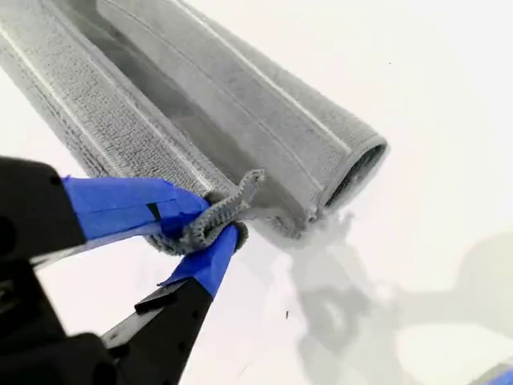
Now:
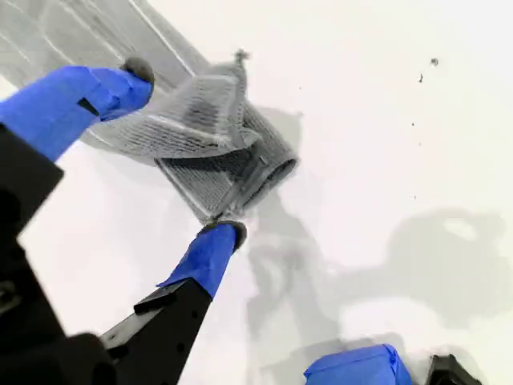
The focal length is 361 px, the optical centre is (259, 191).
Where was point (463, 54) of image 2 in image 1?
out of view
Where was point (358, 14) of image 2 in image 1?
out of view
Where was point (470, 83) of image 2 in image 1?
out of view
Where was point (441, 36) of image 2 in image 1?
out of view
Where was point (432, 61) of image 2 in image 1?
out of view
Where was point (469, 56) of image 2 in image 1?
out of view
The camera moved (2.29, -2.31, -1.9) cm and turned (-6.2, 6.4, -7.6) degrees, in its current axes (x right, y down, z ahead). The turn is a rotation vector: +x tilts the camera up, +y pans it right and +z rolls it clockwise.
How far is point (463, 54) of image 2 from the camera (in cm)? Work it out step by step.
Same point in image 1: out of view, so can't triangulate
Estimated depth ≈ 17.1 cm
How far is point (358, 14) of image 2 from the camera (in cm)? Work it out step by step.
Same point in image 1: out of view, so can't triangulate
Estimated depth ≈ 18.4 cm
